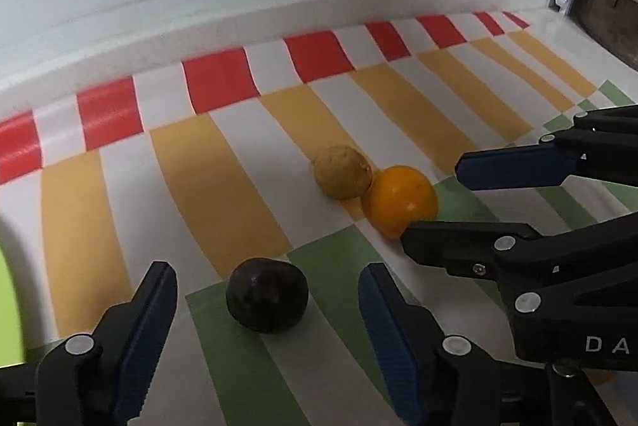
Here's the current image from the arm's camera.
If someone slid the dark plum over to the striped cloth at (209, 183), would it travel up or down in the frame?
Up.
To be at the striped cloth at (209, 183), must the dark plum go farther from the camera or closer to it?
Farther.
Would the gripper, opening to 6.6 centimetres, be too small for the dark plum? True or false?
False.
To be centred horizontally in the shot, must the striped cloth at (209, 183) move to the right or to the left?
Right.
